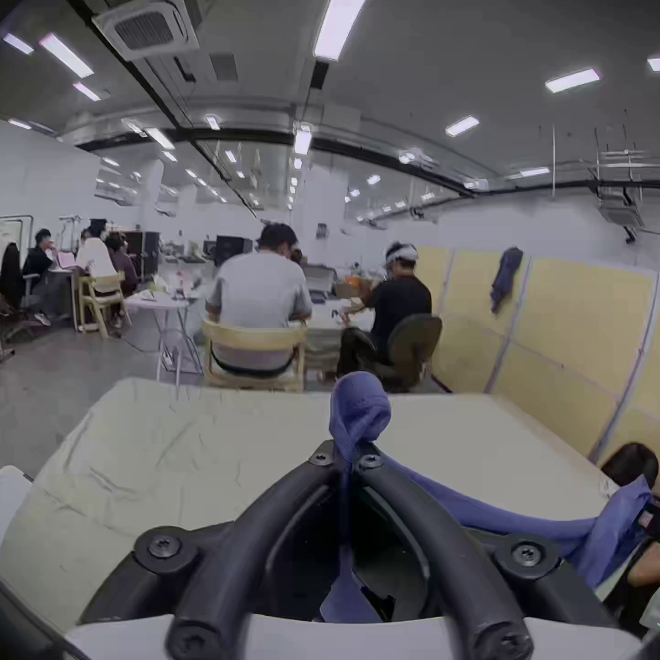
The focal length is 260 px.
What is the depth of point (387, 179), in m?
6.866
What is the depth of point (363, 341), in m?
1.847
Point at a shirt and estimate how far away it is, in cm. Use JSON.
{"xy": [401, 297], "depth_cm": 168.1}
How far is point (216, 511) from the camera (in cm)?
46.8
